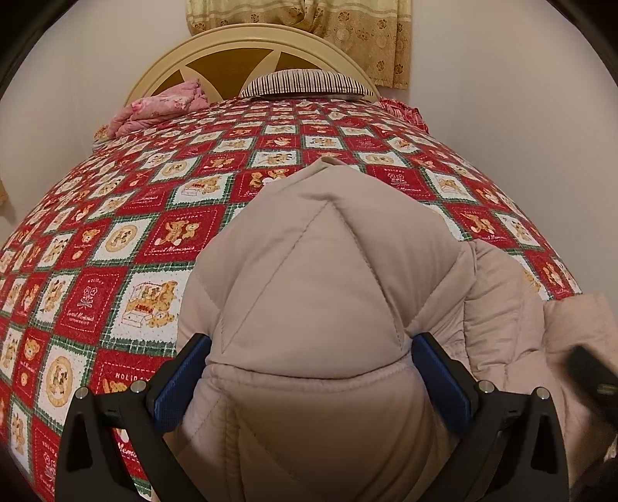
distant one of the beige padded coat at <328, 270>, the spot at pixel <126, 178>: The spot at pixel <126, 178>.
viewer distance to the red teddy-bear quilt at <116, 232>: 232 mm.
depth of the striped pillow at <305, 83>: 904 mm.
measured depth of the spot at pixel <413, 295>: 93 mm.
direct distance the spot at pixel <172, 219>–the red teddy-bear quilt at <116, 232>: 91 mm.
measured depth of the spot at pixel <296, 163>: 353 mm.
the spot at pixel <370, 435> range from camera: 70 mm.
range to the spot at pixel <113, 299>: 164 mm.
